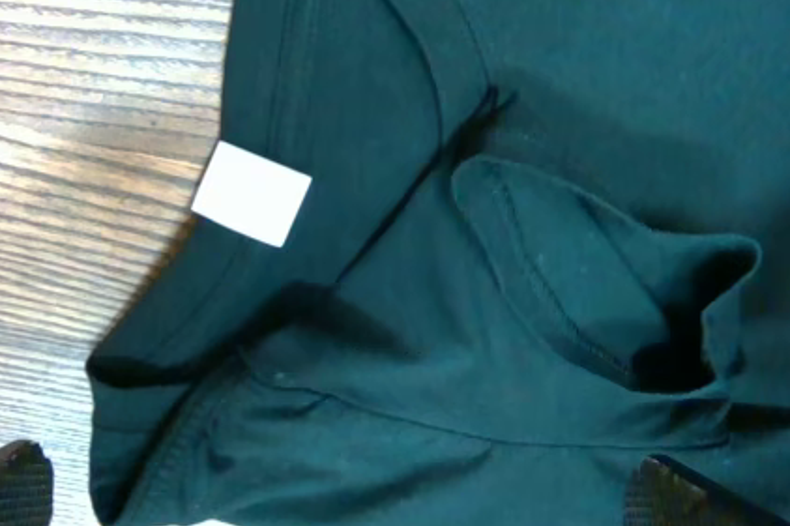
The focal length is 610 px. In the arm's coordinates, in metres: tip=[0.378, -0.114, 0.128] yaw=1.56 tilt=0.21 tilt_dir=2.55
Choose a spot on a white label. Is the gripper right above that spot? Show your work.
White label: pixel (251, 191)
Spot straight below the gripper: (299, 250)
Error right in the picture ≈ -0.016 m
Error up in the picture ≈ 0.022 m
Picture right, in the arm's axes = (cos(yaw), sin(yaw)) = (cos(1.56), sin(1.56)) = (0.011, 1.000)
Picture up, in the arm's axes = (-sin(yaw), cos(yaw)) = (-1.000, 0.011)
Move = error right × picture right + error up × picture up = -0.016 × (0.011, 1.000) + 0.022 × (-1.000, 0.011) = (-0.022, -0.016) m
New position = tip + move = (0.378, -0.114) + (-0.022, -0.016) = (0.356, -0.130) m
Length of the move = √((-0.022)² + (-0.016)²) = 0.027 m
Lined up (within 0.02 m)? 0.027 ≥ 0.02, so no
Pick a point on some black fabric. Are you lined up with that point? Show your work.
Black fabric: pixel (392, 390)
Spot straight below the gripper: (299, 250)
Error right in the picture ≈ 0.036 m
Error up in the picture ≈ -0.057 m
Picture right, in the arm's axes = (cos(yaw), sin(yaw)) = (cos(1.56), sin(1.56)) = (0.011, 1.000)
Picture up, in the arm's axes = (-sin(yaw), cos(yaw)) = (-1.000, 0.011)
Move = error right × picture right + error up × picture up = 0.036 × (0.011, 1.000) + (-0.057) × (-1.000, 0.011) = (0.057, 0.035) m
New position = tip + move = (0.378, -0.114) + (0.057, 0.035) = (0.435, -0.079) m
Length of the move = √(0.057² + 0.035²) = 0.067 m
Lined up (within 0.02 m)? 0.067 ≥ 0.02, so no
